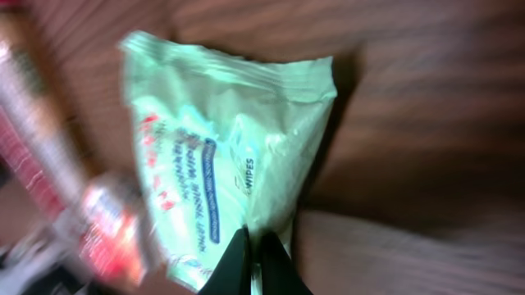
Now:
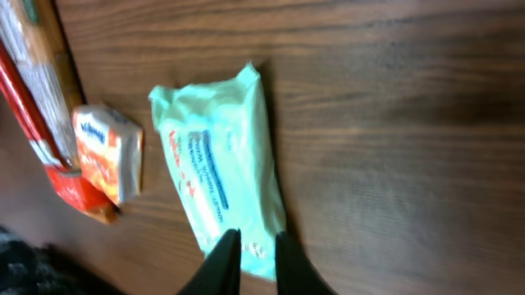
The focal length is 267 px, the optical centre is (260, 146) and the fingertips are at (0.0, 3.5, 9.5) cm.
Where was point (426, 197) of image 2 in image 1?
out of view
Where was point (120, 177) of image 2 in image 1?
[141, 253]
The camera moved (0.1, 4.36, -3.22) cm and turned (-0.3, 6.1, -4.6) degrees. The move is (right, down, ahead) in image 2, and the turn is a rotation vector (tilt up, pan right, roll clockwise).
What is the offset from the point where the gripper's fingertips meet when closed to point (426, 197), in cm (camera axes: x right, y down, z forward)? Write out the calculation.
In image 1: out of view, so can't triangulate
Estimated depth: about 11.7 cm
Right of the camera = (x - centre x) * depth / focal length = (426 - 260) * 11.7 / 267 = 7.3 cm
Down from the camera = (y - centre y) * depth / focal length = (197 - 146) * 11.7 / 267 = 2.2 cm
From the fingertips = (right, down, depth) - fingertips = (7.3, 2.2, 11.7) - (0.0, 3.5, 9.5) = (7.3, -1.3, 2.2) cm
Between the fingers? no
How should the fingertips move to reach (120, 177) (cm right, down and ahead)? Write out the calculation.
In image 1: (141, 253)
Lens distortion: small
With the camera's turn undone = (141, 253) rotated by (0.3, -6.1, 4.6) degrees = (97, 246)
Disparity in y = 246 - 177 = 69 px
Pixels from centre = 246 - 146 = 100 px
Depth = (focal length * move down - pixels from centre * move ahead) / disparity = (267 * 4.36 - 100 * (-3.22)) / 69 = (1164.12 - (-322)) / 69 = 1486.12 / 69 = 21.5 cm
Right of the camera = (x - centre x) * depth / focal length = (120 - 260) * 21.5 / 267 = -11.3 cm
Down from the camera = (y - centre y) * depth / focal length = (177 - 146) * 21.5 / 267 = 2.5 cm
From the fingertips = (right, down, depth) - fingertips = (-11.3, 2.5, 21.5) - (0.0, 3.5, 9.5) = (-11.3, -1.0, 12.0) cm
Between the fingers? no
